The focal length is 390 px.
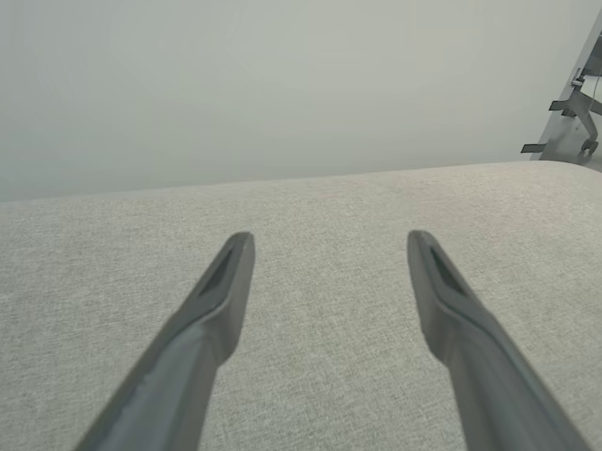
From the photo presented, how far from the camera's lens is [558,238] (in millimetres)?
348

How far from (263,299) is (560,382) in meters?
0.181

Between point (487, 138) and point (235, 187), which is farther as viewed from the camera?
point (487, 138)

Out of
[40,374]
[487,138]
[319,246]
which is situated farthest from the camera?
[487,138]

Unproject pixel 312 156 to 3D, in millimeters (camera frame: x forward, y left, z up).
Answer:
(639, -19, 115)

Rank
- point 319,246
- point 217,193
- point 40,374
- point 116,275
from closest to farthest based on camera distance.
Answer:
point 40,374, point 116,275, point 319,246, point 217,193

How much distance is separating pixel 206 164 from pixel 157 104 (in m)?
0.111

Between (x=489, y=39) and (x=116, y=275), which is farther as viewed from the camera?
(x=489, y=39)

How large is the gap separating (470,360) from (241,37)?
519mm

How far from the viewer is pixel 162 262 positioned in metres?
0.262

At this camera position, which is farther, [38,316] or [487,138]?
[487,138]

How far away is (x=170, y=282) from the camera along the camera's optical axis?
247 mm

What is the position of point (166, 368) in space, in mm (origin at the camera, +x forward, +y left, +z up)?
(68, 23, -25)

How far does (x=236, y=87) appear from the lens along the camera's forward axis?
0.536 m

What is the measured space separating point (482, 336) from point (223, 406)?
0.150 meters

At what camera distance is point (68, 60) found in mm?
457

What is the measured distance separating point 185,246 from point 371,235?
0.143 m

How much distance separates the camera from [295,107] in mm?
579

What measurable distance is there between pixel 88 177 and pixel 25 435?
0.454 metres

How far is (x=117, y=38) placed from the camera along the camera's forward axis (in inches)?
18.09

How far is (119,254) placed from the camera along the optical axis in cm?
26.6

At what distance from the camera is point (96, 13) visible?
43.8cm

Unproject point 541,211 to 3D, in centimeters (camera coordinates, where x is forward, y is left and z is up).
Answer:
(39.0, -24.8, 1.5)
